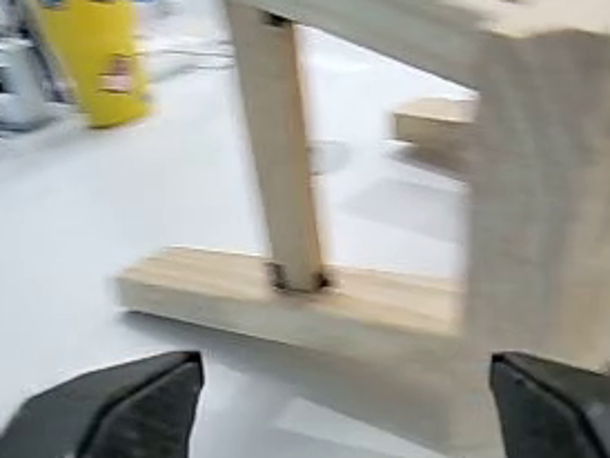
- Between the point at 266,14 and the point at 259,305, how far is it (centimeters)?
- About 12.2 centimeters.
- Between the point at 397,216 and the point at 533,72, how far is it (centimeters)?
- About 25.4 centimeters.
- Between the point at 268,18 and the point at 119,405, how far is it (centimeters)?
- About 14.0 centimeters.
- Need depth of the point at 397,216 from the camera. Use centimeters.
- Roughly 36.5 centimeters.
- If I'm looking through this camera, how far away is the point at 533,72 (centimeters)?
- Somewhere near 11.2 centimeters.
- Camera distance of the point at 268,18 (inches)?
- Maybe 7.5 inches.
